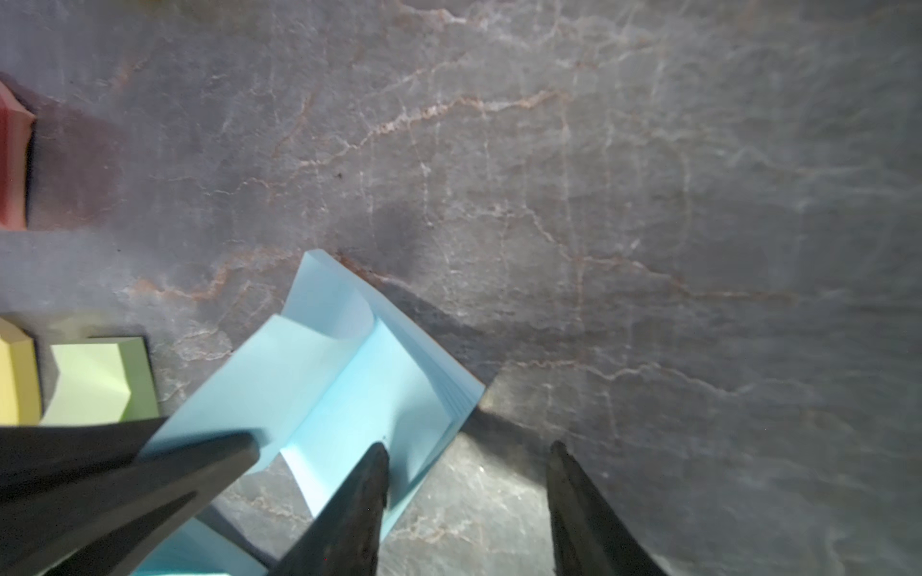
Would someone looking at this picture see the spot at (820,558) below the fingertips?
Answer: Yes.
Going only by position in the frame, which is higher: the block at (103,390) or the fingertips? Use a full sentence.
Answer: The block at (103,390) is higher in the frame.
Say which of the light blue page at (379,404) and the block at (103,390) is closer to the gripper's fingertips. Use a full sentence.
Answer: Comparing the light blue page at (379,404) with the block at (103,390), the fingertips are nearer to the light blue page.
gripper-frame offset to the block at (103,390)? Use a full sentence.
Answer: Move the gripper 197 mm left, 41 mm down and 67 mm forward.
